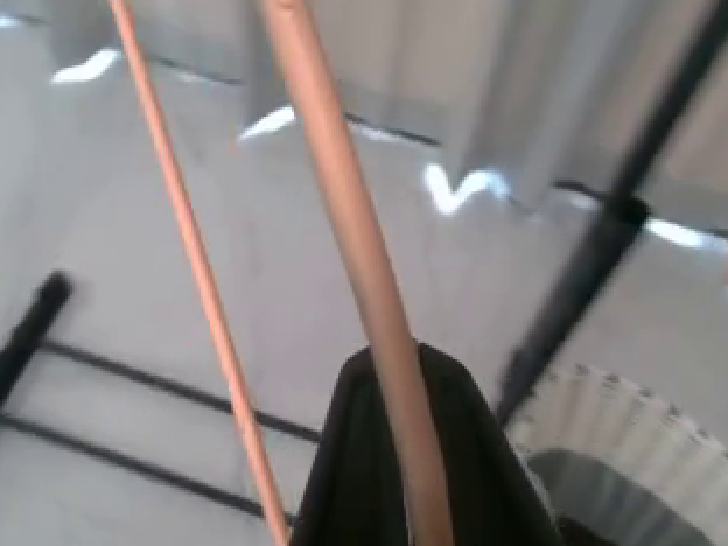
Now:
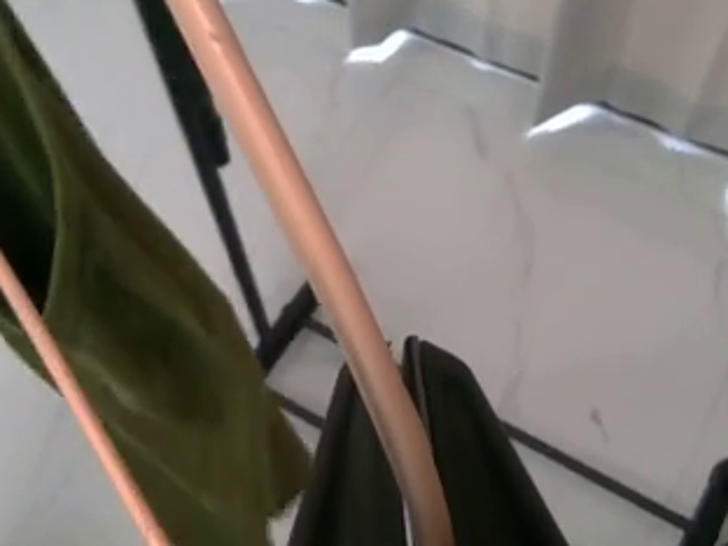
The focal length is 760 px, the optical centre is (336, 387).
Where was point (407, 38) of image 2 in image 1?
[113, 56]
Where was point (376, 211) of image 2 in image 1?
[101, 225]
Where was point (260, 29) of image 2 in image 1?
out of view
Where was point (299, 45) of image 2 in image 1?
[3, 69]
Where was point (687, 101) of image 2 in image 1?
[378, 95]
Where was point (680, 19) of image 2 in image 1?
[353, 20]
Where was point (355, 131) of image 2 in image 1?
[71, 150]
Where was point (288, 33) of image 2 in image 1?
out of view
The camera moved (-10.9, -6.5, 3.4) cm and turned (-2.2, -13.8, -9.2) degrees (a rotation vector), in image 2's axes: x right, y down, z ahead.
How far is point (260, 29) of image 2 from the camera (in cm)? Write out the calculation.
Match in image 1: out of view, so can't triangulate
Depth by eye ~ 162.5 cm
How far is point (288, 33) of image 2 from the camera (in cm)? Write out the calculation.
Match in image 1: out of view, so can't triangulate
Depth by eye ~ 161.4 cm
